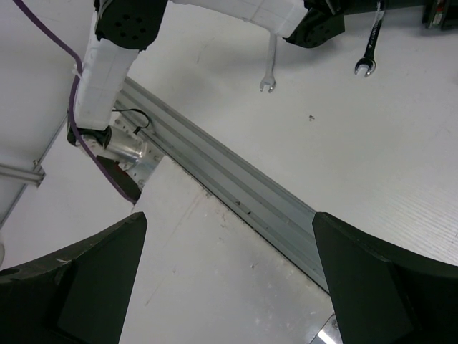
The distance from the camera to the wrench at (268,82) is 20 inches.
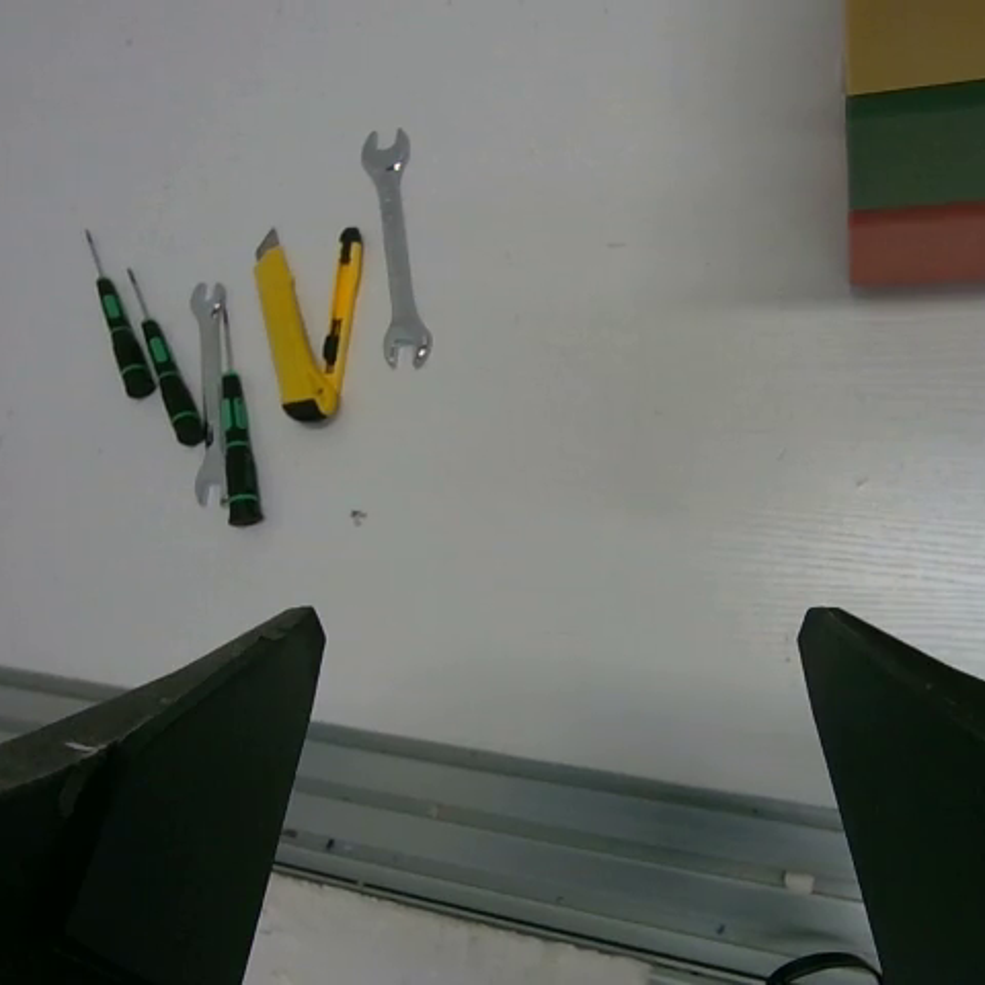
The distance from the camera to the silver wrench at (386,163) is 19 inches.
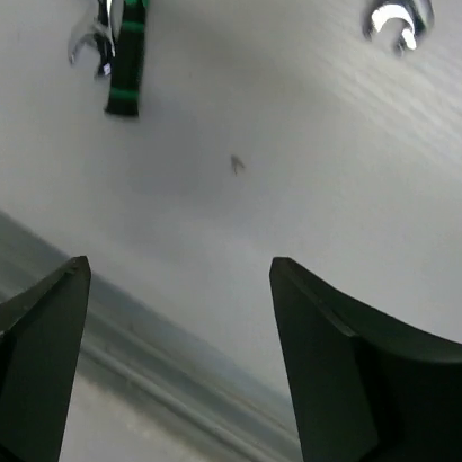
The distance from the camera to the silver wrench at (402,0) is 8 inches.
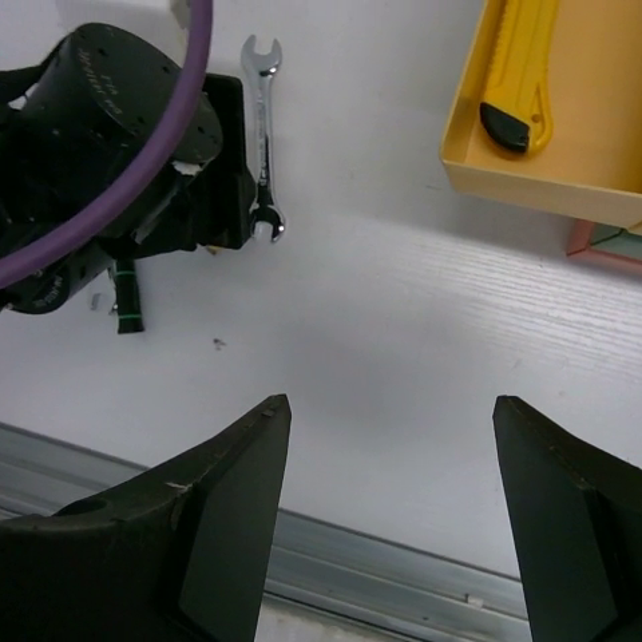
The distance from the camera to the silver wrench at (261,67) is 16 inches.
